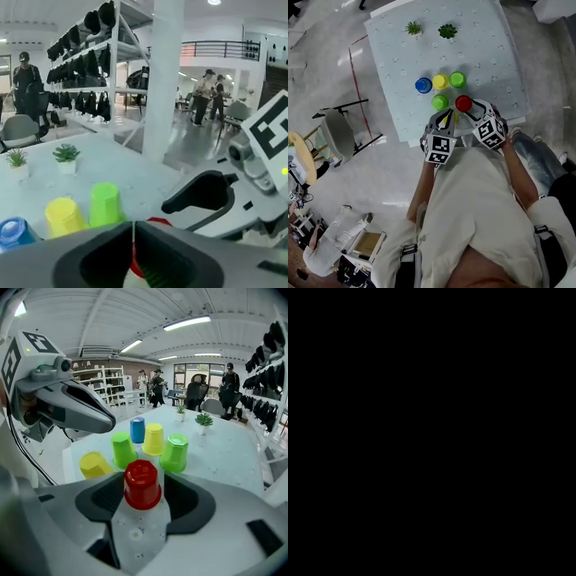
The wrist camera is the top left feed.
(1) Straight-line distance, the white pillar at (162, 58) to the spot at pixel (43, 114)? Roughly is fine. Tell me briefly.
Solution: Best guess: 187 cm.
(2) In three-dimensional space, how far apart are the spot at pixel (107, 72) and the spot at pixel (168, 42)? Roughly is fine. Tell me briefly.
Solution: About 67 cm apart.
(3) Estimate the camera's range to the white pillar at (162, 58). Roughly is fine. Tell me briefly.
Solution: Looks like 126 cm.
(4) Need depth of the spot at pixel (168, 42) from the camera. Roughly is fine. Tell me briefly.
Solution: Looks like 120 cm.
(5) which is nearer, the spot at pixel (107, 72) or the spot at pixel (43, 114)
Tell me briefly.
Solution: The spot at pixel (107, 72), it seems.
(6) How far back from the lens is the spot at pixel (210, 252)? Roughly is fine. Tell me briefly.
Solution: Approximately 6 cm.
